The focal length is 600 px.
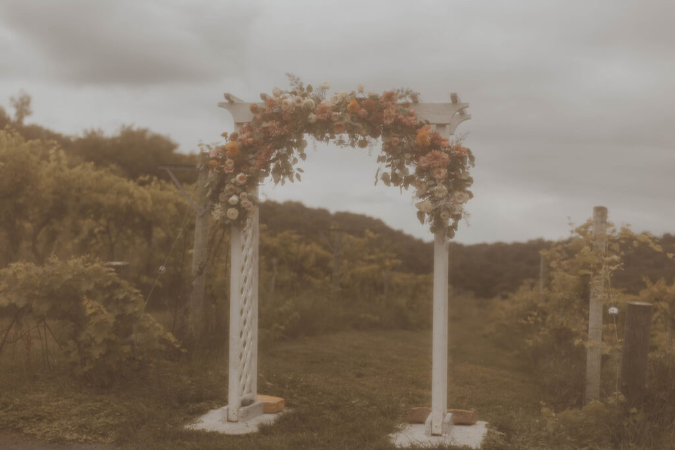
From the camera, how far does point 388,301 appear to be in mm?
16203

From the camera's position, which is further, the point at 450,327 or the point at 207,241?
the point at 450,327

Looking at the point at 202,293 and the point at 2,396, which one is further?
the point at 202,293

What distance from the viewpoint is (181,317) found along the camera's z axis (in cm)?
722

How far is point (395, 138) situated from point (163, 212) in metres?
9.14

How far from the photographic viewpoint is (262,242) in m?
15.2

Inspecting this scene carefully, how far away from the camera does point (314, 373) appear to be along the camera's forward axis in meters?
7.75

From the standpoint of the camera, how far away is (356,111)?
16.3 ft

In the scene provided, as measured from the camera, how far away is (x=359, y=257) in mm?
16719

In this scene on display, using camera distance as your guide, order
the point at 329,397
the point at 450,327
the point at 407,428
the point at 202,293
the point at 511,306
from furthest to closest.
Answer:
the point at 450,327 > the point at 511,306 > the point at 202,293 > the point at 329,397 > the point at 407,428

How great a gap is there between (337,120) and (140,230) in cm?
948

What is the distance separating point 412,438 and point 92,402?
294 centimetres

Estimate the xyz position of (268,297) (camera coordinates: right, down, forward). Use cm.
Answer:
(-124, 130, 1071)

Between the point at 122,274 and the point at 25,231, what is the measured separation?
5359 mm

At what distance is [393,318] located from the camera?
604 inches

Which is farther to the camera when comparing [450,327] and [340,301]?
[450,327]

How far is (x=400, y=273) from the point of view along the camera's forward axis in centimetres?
1952

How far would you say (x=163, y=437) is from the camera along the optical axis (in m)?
4.88

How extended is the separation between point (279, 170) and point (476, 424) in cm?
291

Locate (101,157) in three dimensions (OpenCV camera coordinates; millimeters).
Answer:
(-10311, -2962, 26000)

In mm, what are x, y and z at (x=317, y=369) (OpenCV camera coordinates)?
(-274, 1967, 8117)

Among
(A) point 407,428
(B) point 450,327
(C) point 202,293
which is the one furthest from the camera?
(B) point 450,327

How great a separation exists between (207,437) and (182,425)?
493 millimetres
